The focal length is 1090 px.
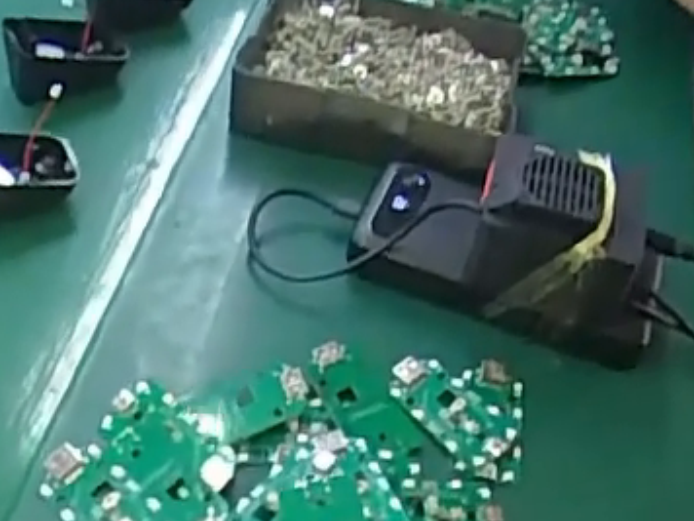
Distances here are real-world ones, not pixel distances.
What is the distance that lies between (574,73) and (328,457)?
357mm

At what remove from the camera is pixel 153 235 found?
0.565 meters

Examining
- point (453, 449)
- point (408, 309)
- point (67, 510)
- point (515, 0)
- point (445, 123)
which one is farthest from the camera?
point (515, 0)

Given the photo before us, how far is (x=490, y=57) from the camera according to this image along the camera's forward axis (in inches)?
26.58

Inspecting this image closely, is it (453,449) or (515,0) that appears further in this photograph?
(515,0)

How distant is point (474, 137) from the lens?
0.603 meters

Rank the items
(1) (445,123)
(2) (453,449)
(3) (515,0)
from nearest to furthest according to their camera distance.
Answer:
(2) (453,449), (1) (445,123), (3) (515,0)

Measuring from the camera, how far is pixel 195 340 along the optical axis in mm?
519

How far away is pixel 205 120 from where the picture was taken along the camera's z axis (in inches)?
24.63

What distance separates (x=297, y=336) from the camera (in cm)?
52.5

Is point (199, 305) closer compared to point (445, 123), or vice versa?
point (199, 305)

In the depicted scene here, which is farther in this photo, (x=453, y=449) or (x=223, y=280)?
(x=223, y=280)

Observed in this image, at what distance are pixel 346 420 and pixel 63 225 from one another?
0.199m

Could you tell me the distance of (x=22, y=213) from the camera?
56.7 cm

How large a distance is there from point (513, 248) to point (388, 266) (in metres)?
0.071

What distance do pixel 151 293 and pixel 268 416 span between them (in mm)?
94

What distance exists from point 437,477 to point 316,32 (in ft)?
0.984

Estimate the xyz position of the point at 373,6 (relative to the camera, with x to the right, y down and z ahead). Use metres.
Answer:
(0.016, -0.158, 0.676)

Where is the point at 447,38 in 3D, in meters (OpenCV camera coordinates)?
(0.062, -0.138, 0.676)

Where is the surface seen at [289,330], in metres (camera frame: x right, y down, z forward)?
(-0.028, 0.034, 0.530)

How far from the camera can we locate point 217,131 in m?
0.621

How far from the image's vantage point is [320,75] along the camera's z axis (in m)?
0.642

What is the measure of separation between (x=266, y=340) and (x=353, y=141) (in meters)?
0.147
